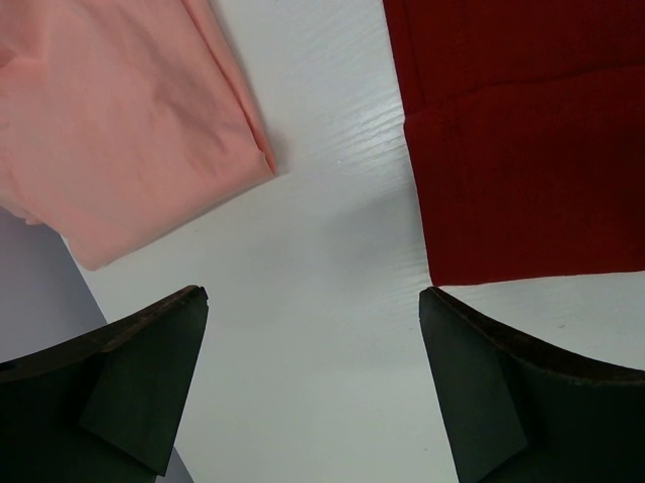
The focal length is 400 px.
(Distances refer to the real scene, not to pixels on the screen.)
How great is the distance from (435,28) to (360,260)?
126 mm

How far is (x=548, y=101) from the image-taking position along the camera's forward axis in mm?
169

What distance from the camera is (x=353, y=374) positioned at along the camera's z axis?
0.878 feet

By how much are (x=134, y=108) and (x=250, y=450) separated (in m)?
0.287

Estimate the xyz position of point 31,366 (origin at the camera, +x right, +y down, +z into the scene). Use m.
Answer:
(-0.055, 0.022, 0.073)

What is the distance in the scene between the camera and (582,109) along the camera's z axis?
165 millimetres

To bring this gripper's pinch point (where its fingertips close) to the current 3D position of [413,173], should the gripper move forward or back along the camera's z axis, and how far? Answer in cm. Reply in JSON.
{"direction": "forward", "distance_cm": 5.3}

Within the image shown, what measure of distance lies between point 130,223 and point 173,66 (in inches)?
4.22

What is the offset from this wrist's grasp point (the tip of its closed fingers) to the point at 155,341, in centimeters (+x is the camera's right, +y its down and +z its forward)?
(-4.1, 1.0, -4.2)

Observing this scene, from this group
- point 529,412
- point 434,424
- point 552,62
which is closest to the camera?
point 529,412

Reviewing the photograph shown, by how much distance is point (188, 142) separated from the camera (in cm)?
21.9

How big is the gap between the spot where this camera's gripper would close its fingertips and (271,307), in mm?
134

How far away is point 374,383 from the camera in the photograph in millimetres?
263

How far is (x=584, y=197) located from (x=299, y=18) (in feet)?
0.540

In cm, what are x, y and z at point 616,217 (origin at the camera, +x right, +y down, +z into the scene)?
(12.9, -1.3, 17.3)

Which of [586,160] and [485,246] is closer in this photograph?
[586,160]

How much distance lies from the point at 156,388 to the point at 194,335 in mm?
30

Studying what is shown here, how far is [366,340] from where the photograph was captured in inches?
9.99

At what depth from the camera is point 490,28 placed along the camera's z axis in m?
0.170

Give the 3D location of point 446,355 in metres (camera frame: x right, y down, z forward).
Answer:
(0.036, 0.032, 0.115)

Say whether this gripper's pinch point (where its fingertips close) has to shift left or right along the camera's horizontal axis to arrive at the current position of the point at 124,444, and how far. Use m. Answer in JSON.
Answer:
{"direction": "left", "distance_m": 0.041}

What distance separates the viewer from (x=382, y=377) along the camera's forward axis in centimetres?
25.8

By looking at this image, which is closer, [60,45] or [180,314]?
[180,314]

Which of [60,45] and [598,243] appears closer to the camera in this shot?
[598,243]

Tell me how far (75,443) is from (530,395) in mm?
84

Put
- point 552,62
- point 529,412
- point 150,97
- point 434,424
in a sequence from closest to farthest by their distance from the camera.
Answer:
point 529,412
point 552,62
point 150,97
point 434,424

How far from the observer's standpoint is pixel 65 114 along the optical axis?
0.239 meters
